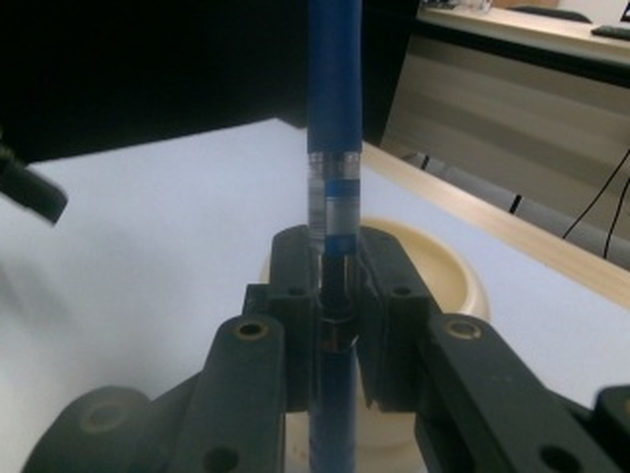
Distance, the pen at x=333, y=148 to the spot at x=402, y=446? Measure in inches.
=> ~6.0 in
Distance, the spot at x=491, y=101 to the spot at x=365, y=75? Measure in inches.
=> ~19.0 in
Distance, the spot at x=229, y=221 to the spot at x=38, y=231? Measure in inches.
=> ~6.1 in
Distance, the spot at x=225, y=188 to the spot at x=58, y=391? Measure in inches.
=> ~9.8 in
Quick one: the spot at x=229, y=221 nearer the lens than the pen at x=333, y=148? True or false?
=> false
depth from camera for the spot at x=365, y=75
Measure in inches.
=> ~48.1 in
